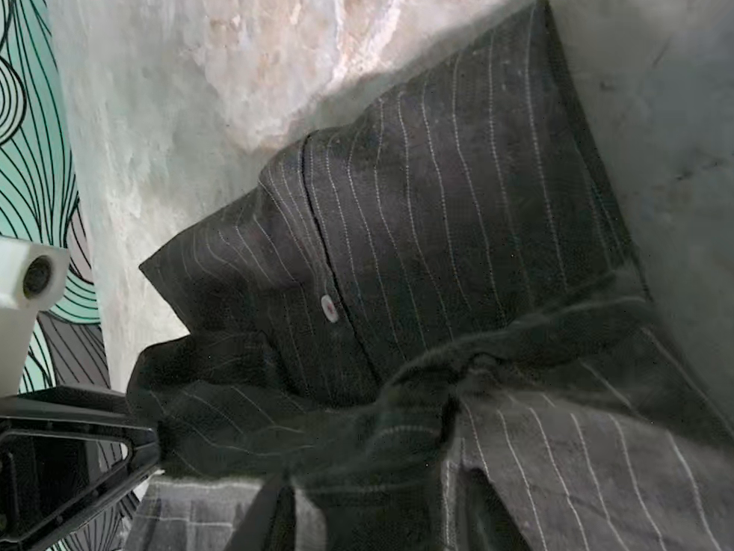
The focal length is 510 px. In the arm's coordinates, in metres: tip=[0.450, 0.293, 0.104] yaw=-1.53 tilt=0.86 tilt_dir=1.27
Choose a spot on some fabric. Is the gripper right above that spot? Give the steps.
Fabric: pixel (414, 307)
Where the gripper would land: (363, 497)
Gap right in the image ~ -0.054 m (measured in the arm's xy plane; from this camera angle, the point appears right of the landing spot)
Gap up in the image ~ -0.002 m
Image right, in the arm's axes = (cos(yaw), sin(yaw)) = (cos(-1.53), sin(-1.53)) = (0.041, -0.999)
Image up, in the arm's axes = (-sin(yaw), cos(yaw)) = (0.999, 0.041)
Move = gap right * image right + gap up * image up = -0.054 * (0.041, -0.999) + (-0.002) * (0.999, 0.041) = (-0.004, 0.054) m
New position = tip + move = (0.450, 0.293) + (-0.004, 0.054) = (0.446, 0.347) m
Distance to move = sqrt((-0.004)**2 + 0.054**2) = 0.054 m
Lined up (within 0.02 m)? 0.054 >= 0.02, so no
